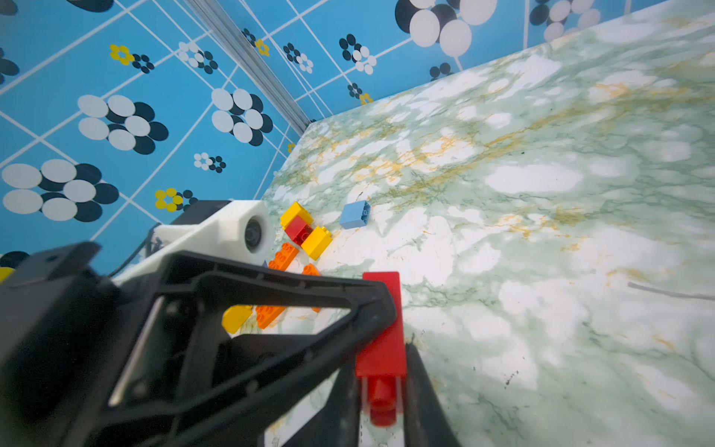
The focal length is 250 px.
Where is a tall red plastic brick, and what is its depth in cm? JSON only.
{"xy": [381, 367], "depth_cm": 7.4}
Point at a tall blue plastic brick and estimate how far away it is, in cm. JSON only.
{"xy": [356, 211], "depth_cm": 35.2}
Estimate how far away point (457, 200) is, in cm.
29.3
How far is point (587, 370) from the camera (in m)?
0.16
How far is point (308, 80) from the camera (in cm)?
64.7
